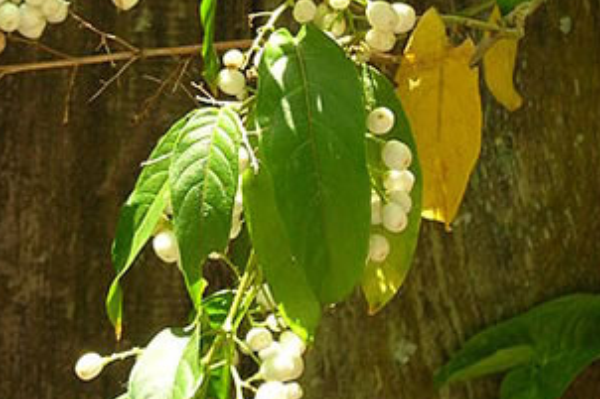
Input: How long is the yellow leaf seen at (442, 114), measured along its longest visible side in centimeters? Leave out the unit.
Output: 6.9
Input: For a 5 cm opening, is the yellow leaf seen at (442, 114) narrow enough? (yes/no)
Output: yes
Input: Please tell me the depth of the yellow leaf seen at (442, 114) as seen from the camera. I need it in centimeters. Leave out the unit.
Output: 83.7
